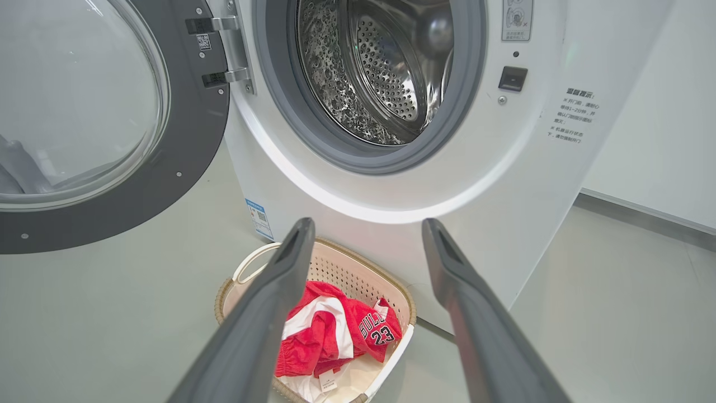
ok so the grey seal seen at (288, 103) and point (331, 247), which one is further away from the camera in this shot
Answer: Point (331, 247)
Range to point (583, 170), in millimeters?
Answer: 255 mm
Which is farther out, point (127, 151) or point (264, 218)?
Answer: Point (264, 218)
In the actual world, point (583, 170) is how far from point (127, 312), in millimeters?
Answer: 811 mm
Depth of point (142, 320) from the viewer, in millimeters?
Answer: 553 mm
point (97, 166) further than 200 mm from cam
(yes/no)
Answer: Yes
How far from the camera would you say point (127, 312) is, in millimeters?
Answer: 566 mm
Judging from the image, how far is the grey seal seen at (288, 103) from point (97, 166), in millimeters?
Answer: 267 mm
